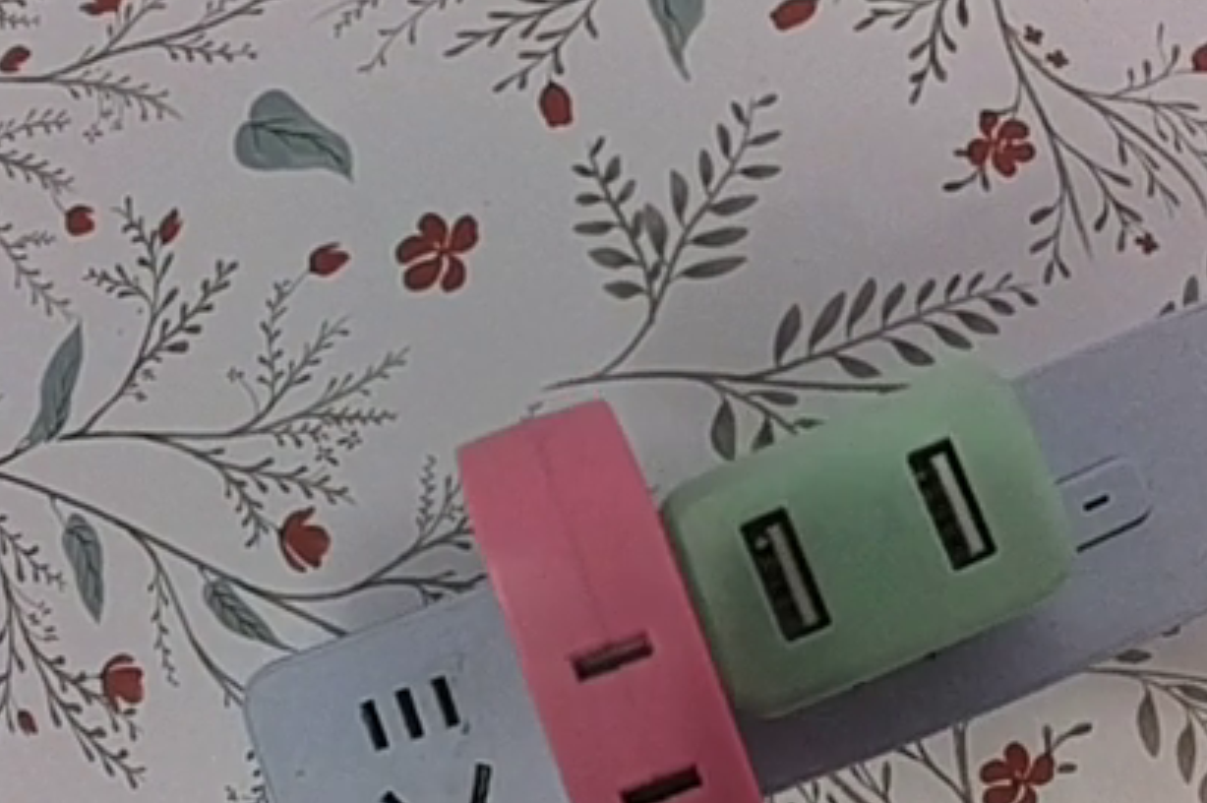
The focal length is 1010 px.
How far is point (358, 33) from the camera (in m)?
0.201
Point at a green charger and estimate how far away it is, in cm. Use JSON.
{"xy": [895, 529], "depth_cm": 9.6}
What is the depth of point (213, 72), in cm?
20.7
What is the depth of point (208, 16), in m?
0.210
